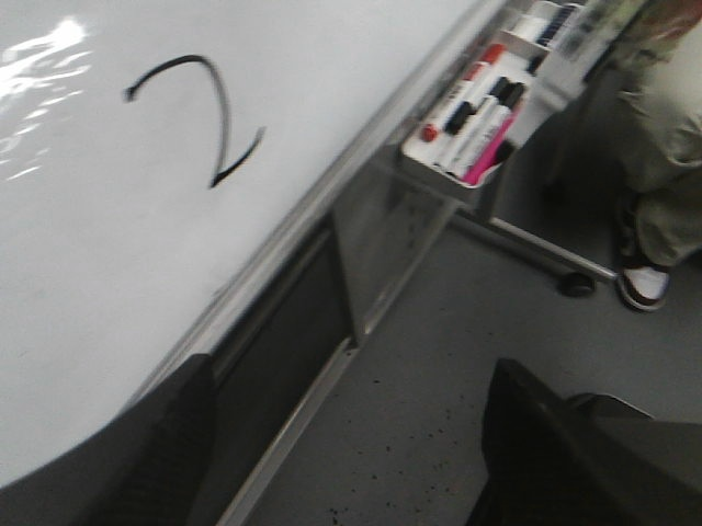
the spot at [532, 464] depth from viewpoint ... 9 centimeters
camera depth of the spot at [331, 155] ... 34 centimeters
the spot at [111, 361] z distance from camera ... 26 centimeters
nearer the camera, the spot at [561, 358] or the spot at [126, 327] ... the spot at [126, 327]
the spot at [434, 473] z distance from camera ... 103 centimeters
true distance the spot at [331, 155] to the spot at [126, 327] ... 15 centimeters
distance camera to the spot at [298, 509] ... 102 centimeters
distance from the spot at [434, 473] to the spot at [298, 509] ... 26 centimeters
